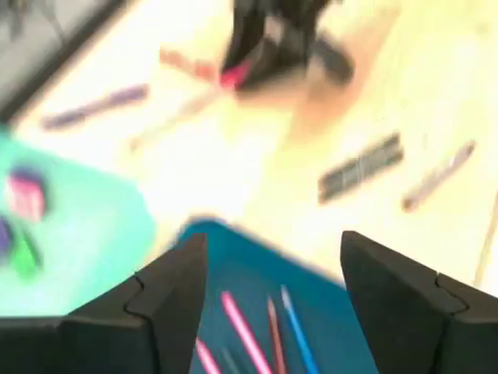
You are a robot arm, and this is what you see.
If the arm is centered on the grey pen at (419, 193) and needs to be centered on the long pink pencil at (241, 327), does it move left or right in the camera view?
Left
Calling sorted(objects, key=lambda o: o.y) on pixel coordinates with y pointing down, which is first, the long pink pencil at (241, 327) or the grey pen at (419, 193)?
The grey pen
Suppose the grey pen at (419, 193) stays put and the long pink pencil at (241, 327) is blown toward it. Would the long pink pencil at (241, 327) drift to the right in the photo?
Yes
